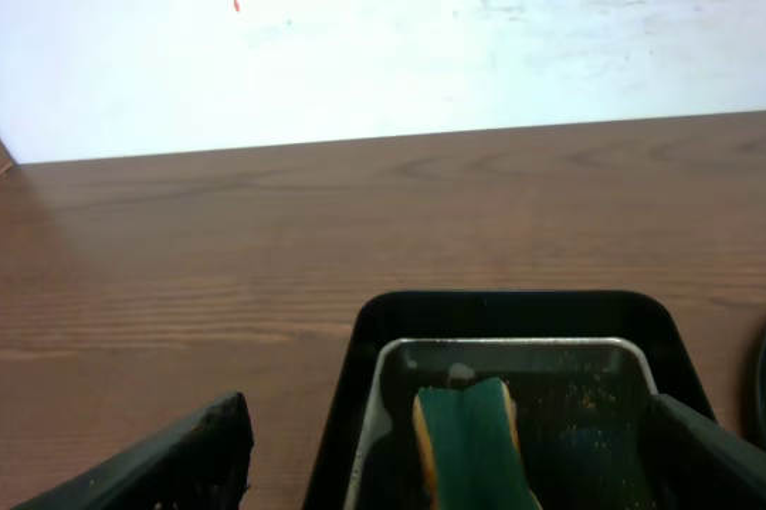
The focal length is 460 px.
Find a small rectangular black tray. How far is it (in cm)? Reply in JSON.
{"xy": [590, 313], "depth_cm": 29.3}
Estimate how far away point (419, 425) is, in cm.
23.7
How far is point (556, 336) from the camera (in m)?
0.304
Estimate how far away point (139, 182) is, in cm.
54.7
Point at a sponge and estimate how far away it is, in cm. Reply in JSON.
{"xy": [474, 475], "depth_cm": 21.2}
